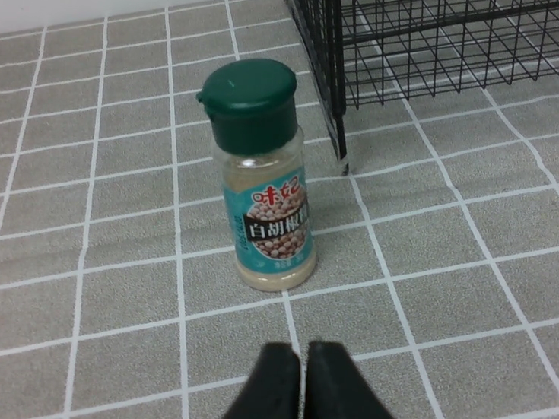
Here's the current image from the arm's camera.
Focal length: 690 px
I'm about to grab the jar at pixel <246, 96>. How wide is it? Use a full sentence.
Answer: Side to side, the width of the jar at pixel <246, 96> is about 0.033 m.
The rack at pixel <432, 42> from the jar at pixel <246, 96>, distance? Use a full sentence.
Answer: The distance from the rack at pixel <432, 42> to the jar at pixel <246, 96> is 0.255 m.
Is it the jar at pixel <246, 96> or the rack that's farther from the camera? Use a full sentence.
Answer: Between the jar at pixel <246, 96> and the rack, the object deeper in the scene is the rack.
